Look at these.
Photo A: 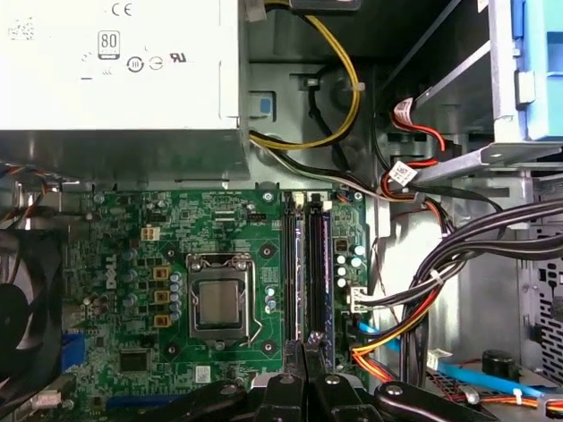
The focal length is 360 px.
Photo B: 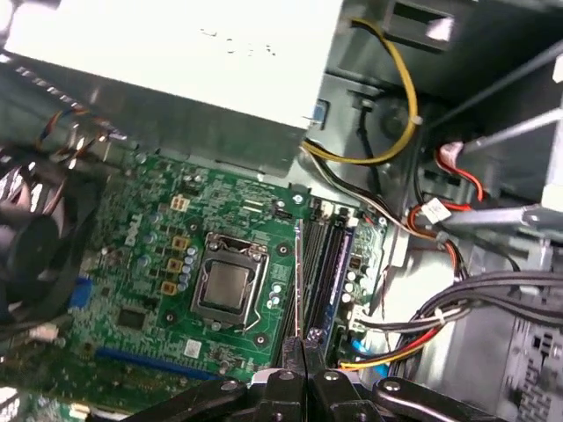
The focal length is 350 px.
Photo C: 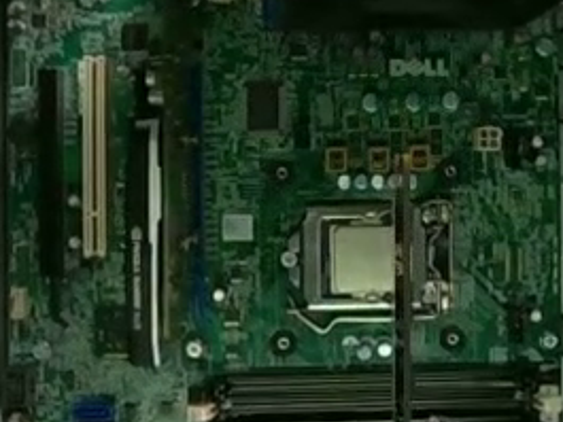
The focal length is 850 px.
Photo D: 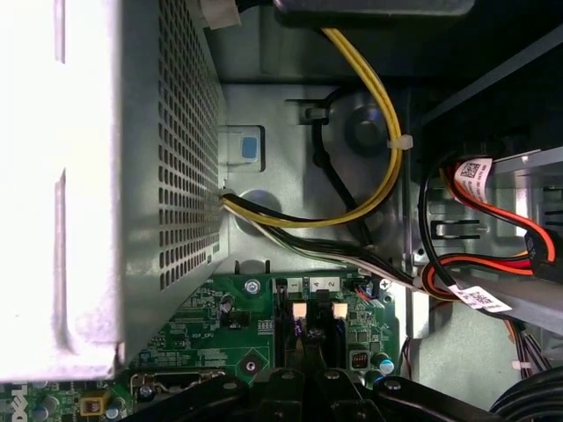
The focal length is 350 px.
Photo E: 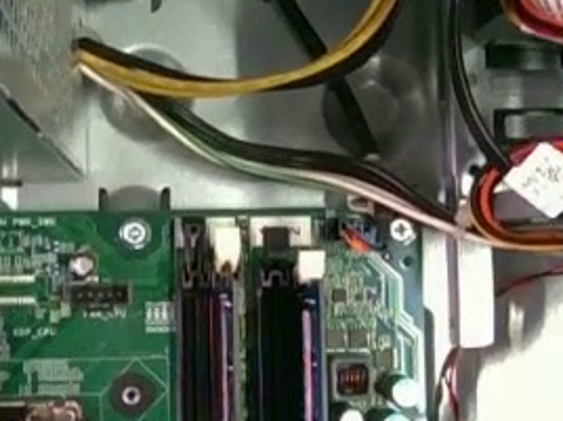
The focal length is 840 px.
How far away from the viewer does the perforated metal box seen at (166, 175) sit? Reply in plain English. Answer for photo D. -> It's roughly 2.8 inches from the lens.
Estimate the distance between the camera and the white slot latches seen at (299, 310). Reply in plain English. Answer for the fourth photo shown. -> Somewhere near 7.3 inches.
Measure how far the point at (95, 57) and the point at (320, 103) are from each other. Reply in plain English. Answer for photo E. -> Best guess: 2.7 inches.
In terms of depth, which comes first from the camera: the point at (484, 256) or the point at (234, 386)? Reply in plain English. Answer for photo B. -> Pretty sure it's the point at (234, 386).
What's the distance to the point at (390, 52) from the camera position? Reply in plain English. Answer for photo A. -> About 11.0 inches from the camera.
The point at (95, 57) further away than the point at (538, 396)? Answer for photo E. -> no
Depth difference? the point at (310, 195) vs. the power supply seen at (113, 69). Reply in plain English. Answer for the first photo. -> About 5.7 inches.
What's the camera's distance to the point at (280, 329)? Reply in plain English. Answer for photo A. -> The camera is 11.0 inches from the point at (280, 329).
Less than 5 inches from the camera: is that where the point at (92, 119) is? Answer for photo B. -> no
